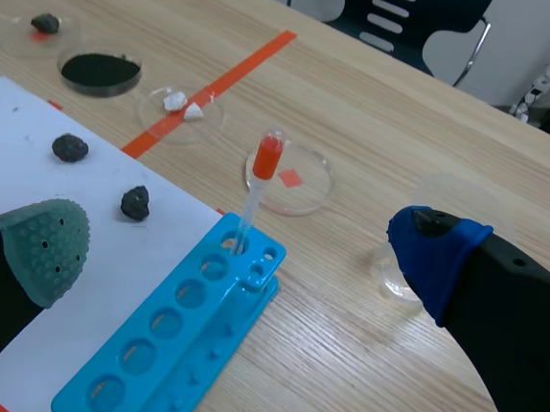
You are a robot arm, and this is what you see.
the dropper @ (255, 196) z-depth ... 215 mm.
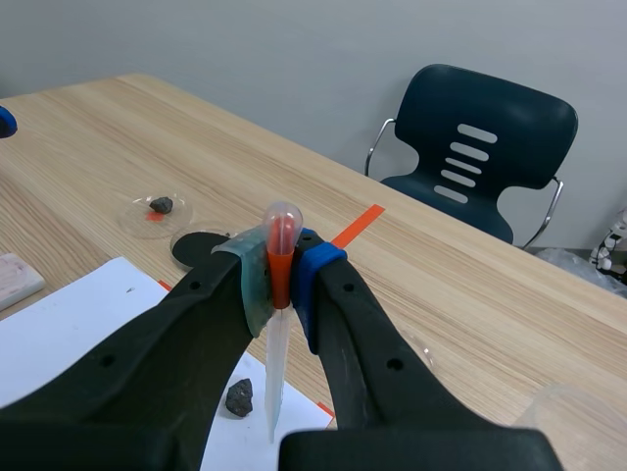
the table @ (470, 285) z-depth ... 494 mm.
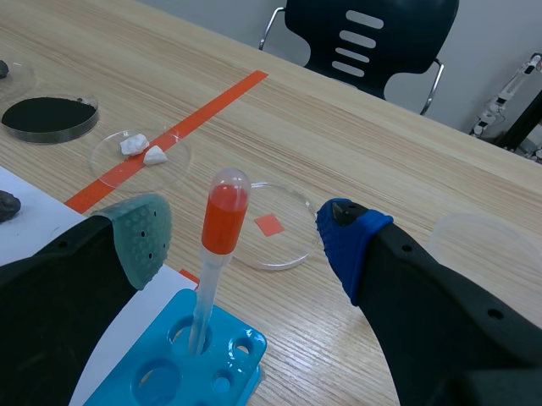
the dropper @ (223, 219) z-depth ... 98 mm.
